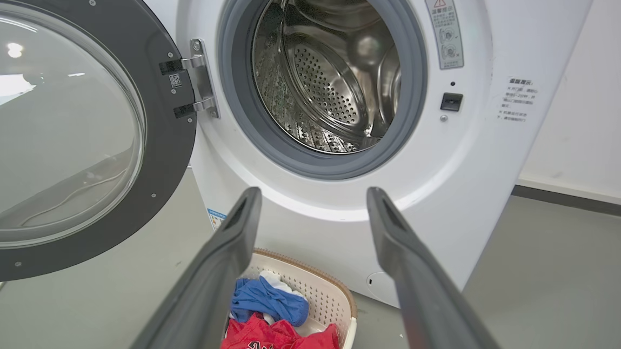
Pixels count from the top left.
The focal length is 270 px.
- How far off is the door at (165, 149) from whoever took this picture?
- The depth is 0.460 m.
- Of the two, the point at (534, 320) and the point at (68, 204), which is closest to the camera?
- The point at (68, 204) sits closer.
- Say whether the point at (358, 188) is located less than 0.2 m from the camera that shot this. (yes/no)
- No.
